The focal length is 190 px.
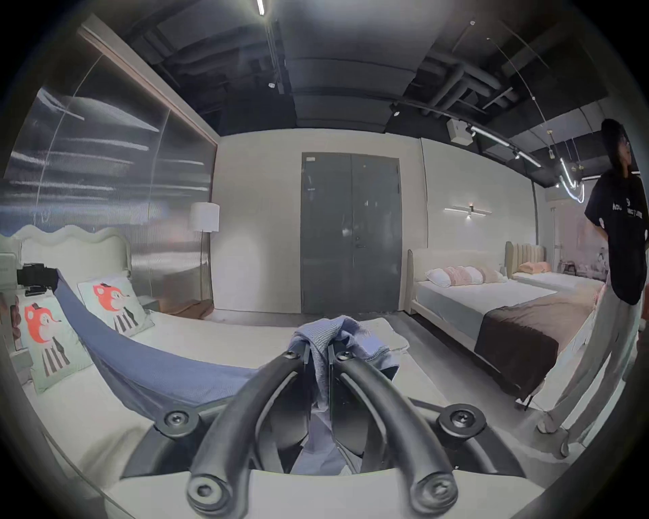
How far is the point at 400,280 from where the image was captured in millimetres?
2699

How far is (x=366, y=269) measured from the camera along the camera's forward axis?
2.671 metres

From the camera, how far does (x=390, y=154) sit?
8.335 feet

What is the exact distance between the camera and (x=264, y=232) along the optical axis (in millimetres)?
2572

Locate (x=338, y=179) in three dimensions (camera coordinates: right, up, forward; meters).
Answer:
(0.202, 1.142, 2.554)

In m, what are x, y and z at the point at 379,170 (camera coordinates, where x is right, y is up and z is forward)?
(0.803, 1.326, 2.559)

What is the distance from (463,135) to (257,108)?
11.777 feet

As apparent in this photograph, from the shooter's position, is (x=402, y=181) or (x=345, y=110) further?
(x=402, y=181)

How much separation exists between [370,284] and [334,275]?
1.770 feet

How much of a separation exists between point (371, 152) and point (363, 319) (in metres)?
2.430

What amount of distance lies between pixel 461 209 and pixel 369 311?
227.1 centimetres

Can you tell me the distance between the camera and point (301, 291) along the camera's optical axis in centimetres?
266.1

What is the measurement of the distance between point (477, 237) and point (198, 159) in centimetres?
455.2

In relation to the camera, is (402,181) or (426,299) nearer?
(426,299)

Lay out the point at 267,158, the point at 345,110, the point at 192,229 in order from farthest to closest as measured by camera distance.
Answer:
the point at 267,158
the point at 345,110
the point at 192,229

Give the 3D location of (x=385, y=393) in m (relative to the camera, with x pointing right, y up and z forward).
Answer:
(0.024, -0.052, 0.061)

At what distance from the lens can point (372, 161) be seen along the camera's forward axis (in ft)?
8.352

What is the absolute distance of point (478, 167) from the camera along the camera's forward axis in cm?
253.8

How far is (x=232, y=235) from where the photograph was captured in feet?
8.370

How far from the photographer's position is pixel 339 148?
8.246 feet

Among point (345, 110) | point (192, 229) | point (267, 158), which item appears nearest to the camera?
point (192, 229)

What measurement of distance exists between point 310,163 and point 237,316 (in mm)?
2405

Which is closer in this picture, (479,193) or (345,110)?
(345,110)
